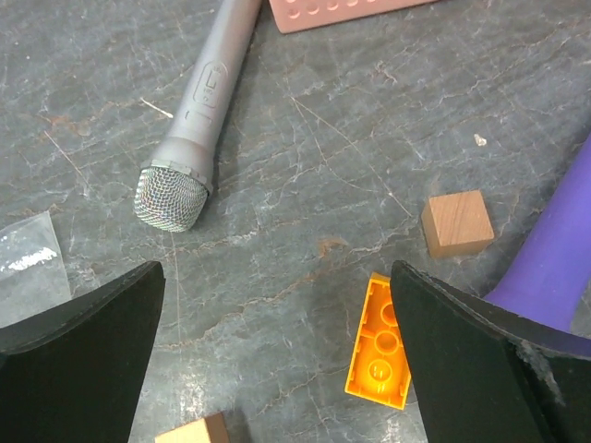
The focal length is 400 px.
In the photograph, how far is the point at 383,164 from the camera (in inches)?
10.88

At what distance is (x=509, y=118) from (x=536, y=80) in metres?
0.036

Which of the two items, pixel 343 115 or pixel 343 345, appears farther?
pixel 343 115

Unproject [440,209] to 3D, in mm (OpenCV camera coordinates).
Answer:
(82, -7, 229)

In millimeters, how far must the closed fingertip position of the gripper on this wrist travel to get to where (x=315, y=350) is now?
113

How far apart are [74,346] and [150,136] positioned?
0.843 ft

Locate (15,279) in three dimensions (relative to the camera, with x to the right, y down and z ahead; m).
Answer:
(-0.210, 0.043, 0.288)

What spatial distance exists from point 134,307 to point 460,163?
22.7 cm

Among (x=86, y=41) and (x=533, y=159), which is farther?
(x=86, y=41)

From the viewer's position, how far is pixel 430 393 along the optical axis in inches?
4.41

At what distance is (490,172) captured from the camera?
0.264 meters

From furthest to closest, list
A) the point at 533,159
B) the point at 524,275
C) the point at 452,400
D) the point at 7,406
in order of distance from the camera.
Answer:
1. the point at 533,159
2. the point at 524,275
3. the point at 452,400
4. the point at 7,406

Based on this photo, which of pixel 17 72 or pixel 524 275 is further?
pixel 17 72

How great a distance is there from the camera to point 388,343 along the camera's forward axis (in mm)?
216

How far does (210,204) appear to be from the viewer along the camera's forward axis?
11.22 inches

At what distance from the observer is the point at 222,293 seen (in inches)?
10.33

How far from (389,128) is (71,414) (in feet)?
0.838

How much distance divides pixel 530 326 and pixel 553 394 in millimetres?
29

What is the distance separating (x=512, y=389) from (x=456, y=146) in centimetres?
22.7

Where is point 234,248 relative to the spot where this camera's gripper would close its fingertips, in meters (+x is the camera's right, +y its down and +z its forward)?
(-0.035, 0.001, 0.122)

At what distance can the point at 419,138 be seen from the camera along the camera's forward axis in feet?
0.914

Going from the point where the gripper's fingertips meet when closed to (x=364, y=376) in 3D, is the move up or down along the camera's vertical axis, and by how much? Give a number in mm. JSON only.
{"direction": "down", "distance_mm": 68}

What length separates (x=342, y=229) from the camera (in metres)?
0.265

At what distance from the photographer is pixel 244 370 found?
24.4cm

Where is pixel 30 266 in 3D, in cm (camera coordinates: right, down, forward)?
(-19.9, 3.4, 29.0)

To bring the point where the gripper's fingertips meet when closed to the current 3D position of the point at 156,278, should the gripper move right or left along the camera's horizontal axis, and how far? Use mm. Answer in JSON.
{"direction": "left", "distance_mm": 42}

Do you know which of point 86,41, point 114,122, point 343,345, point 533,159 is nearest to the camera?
point 343,345
